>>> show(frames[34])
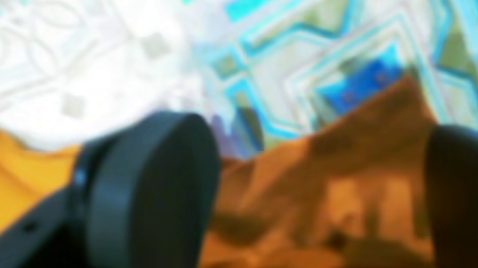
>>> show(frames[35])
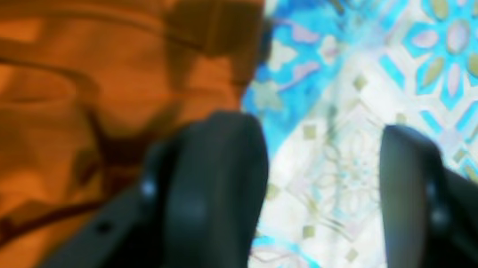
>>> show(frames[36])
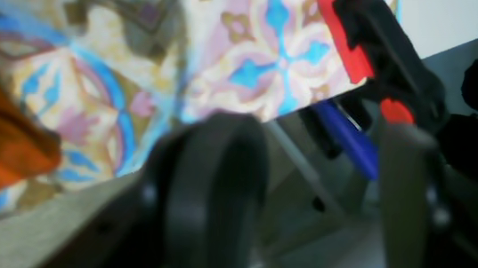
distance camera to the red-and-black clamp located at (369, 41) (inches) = 9.8
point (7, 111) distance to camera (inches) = 7.3
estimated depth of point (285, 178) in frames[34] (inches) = 6.7
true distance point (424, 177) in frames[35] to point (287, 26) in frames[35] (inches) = 5.4
